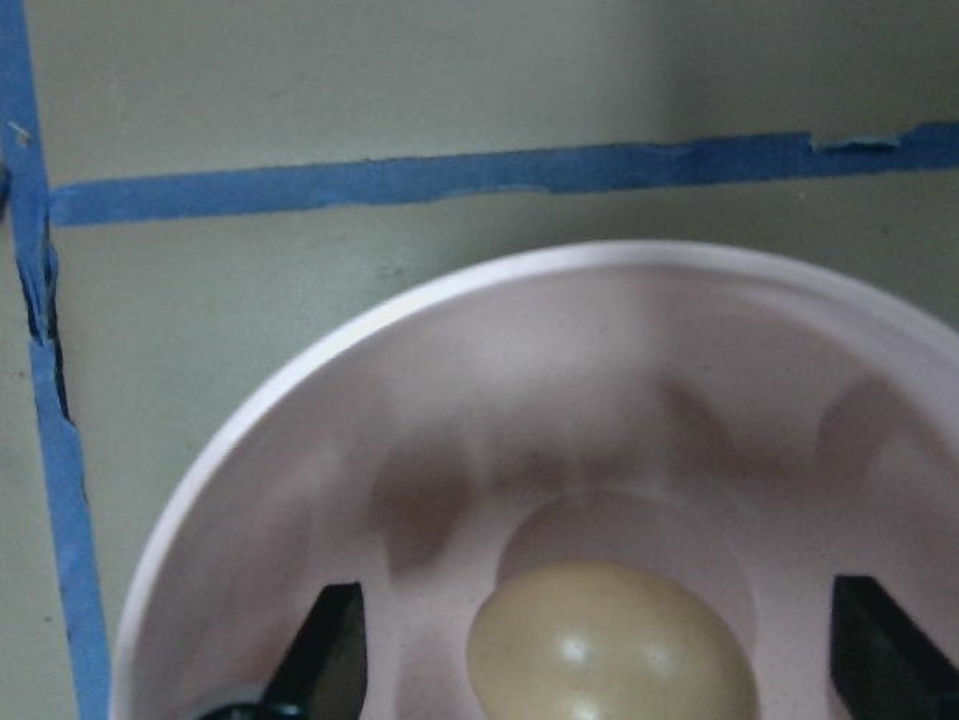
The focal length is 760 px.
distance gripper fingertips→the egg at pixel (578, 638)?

Roughly 0.7 inches

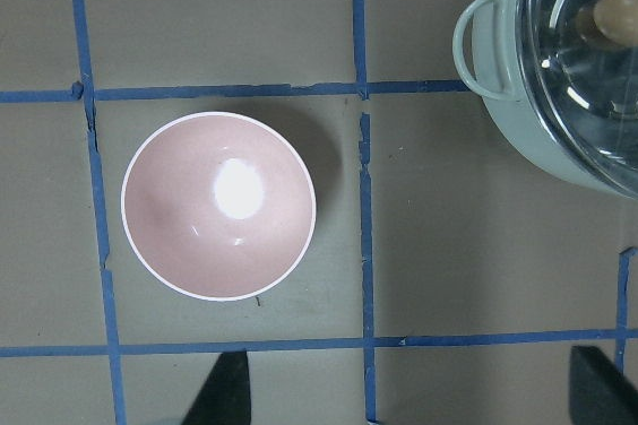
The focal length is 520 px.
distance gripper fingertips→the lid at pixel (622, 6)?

Roughly 11.1 inches

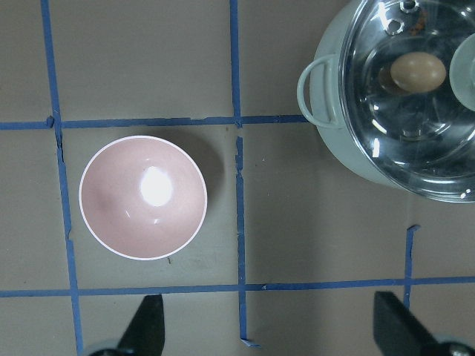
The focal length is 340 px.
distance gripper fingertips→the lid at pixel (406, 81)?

Roughly 9.5 inches

